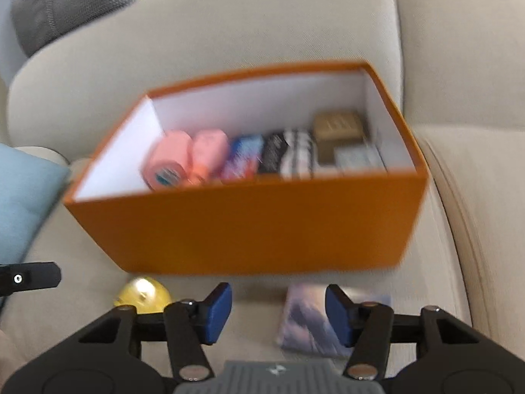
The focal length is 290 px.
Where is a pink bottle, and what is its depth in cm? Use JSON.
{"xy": [210, 144], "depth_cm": 34.1}
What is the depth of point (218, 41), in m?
0.367
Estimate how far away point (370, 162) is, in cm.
26.8
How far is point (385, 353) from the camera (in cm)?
6.4
